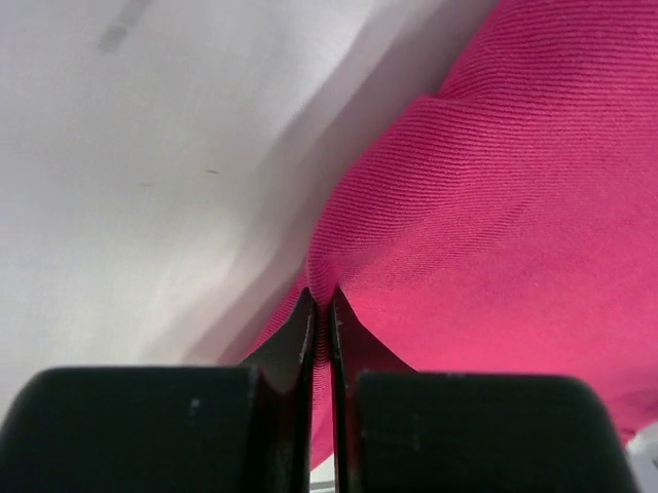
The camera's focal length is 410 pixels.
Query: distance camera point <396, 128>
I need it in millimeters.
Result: 129 mm.
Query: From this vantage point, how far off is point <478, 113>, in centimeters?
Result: 12.0 cm.
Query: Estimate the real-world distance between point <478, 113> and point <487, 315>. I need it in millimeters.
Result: 120 mm.
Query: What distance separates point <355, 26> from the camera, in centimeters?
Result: 10.8 cm.
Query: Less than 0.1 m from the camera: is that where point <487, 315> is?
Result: No.
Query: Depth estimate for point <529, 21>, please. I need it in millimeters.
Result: 111 mm.
